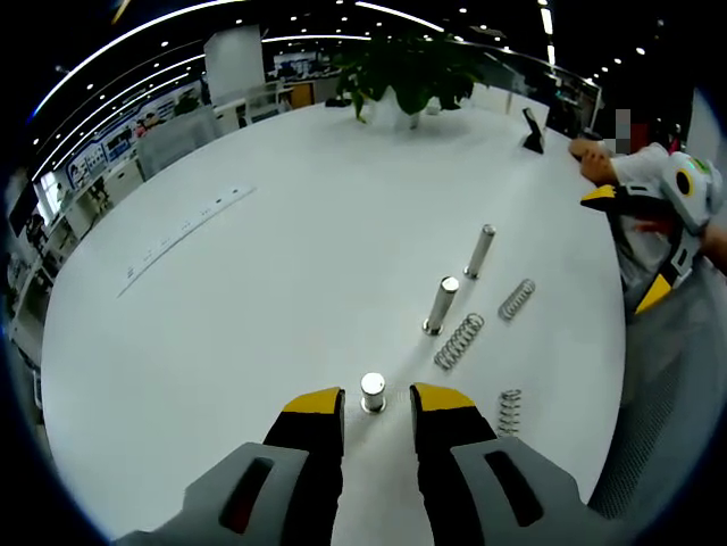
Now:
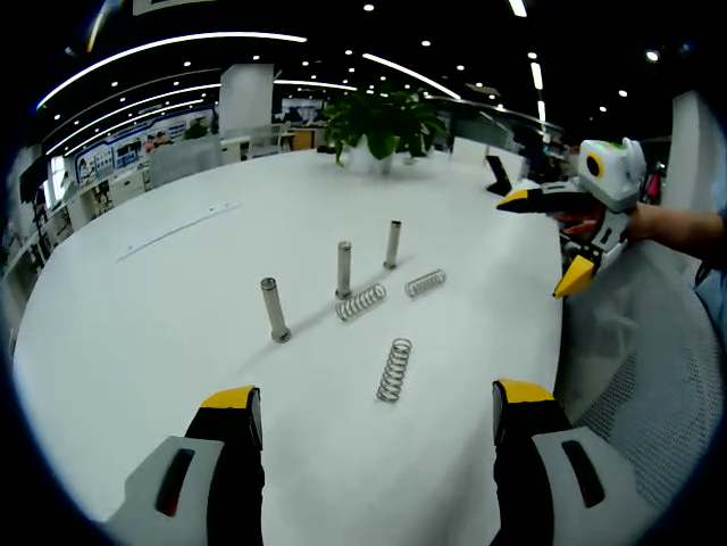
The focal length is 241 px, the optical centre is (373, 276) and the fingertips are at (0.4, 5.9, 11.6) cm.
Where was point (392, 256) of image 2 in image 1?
[477, 265]
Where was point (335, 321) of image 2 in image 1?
[434, 371]
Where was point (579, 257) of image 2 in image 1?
[661, 277]
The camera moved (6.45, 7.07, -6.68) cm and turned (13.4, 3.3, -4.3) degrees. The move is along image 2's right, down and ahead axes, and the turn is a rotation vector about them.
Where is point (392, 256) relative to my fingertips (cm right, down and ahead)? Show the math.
In image 1: (477, 265)
Lens distortion: small
With the camera's turn undone = (477, 265) rotated by (-13.4, -3.3, 4.3) degrees = (461, 329)
Disparity in y = 329 - 256 = 73 px
Pixels from centre = 329 - 276 = 53 px
Depth = (focal length · move down - pixels from centre · move ahead) / disparity = (241 · 7.07 - 53 · (-6.68)) / 73 = (1703.87 - (-354.04)) / 73 = 2057.91 / 73 = 28.2 cm
Right of the camera = (x - centre x) · depth / focal length = (392 - 373) · 28.2 / 241 = 2.2 cm
Down from the camera = (y - centre y) · depth / focal length = (256 - 276) · 28.2 / 241 = -2.3 cm
Offset = (right, down, depth) - fingertips = (2.2, -2.3, 28.2) - (0.4, 5.9, 11.6) = (1.8, -8.2, 16.6) cm
If I closed now, would that point be between the fingertips? no
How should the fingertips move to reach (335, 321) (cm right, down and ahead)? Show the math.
In image 1: (434, 371)
Lens distortion: small
With the camera's turn undone = (434, 371) rotated by (-13.4, -3.3, 4.3) degrees = (416, 447)
Disparity in y = 447 - 321 = 126 px
Pixels from centre = 447 - 276 = 171 px
Depth = (focal length · move down - pixels from centre · move ahead) / disparity = (241 · 7.07 - 171 · (-6.68)) / 126 = (1703.87 - (-1142.28)) / 126 = 2846.15 / 126 = 22.6 cm
Right of the camera = (x - centre x) · depth / focal length = (335 - 373) · 22.6 / 241 = -3.6 cm
Down from the camera = (y - centre y) · depth / focal length = (321 - 276) · 22.6 / 241 = 4.2 cm
Offset = (right, down, depth) - fingertips = (-3.6, 4.2, 22.6) - (0.4, 5.9, 11.6) = (-4.0, -1.7, 11.0) cm
If I closed now, would that point be between the fingertips? no
